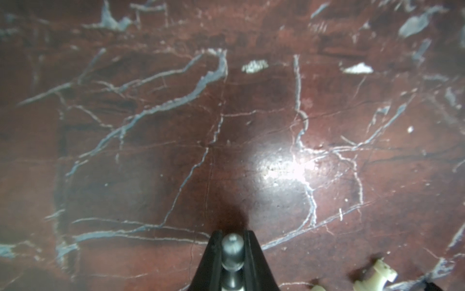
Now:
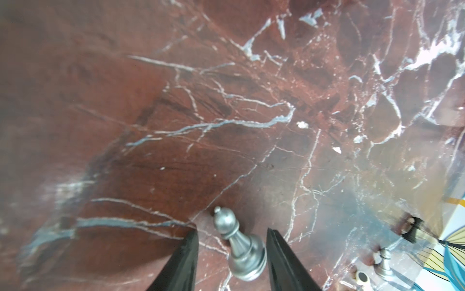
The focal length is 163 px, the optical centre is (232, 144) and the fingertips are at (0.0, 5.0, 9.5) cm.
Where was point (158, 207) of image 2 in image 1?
[125, 217]
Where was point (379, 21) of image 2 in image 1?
out of view
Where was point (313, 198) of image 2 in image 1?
[340, 160]
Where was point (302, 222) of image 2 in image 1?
[334, 195]
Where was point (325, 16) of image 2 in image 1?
out of view
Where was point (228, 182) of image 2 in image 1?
[181, 178]
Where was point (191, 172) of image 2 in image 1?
[134, 179]
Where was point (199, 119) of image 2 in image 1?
[109, 128]
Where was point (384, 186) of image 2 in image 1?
out of view
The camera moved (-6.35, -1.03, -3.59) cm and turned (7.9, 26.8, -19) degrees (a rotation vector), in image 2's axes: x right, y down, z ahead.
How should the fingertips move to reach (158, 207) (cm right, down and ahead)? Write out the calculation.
In image 1: (125, 217)
Lens distortion: small
With the camera's turn undone = (125, 217) rotated by (-7.9, -26.8, 19) degrees = (-127, 222)
Parallax in x = -127 - 158 = -285 px
Pixels from centre = -127 - 232 = -359 px
Depth = (focal length * move right - pixels from centre * move ahead) / parallax = (163 * (-6.35) - (-359) * (-3.59)) / (-285) = (-1035.05 - 1288.81) / (-285) = -2323.86 / (-285) = 8.2 cm
Right of the camera ~ -3.7 cm
Down from the camera ~ 3.0 cm
Offset = (right, down, depth) - fingertips = (-3.7, 3.0, 8.2) - (0.0, 5.0, 9.5) = (-3.7, -2.0, -1.3) cm
Between the fingers? no
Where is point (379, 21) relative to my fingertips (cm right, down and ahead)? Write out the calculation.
In image 1: out of view, so can't triangulate
Depth by eye ~ 11.5 cm
Right of the camera ~ 10.5 cm
Down from the camera ~ -8.2 cm
Offset = (right, down, depth) - fingertips = (10.5, -8.2, 11.5) - (0.0, 5.0, 9.5) = (10.5, -13.2, 2.0) cm
Between the fingers? no
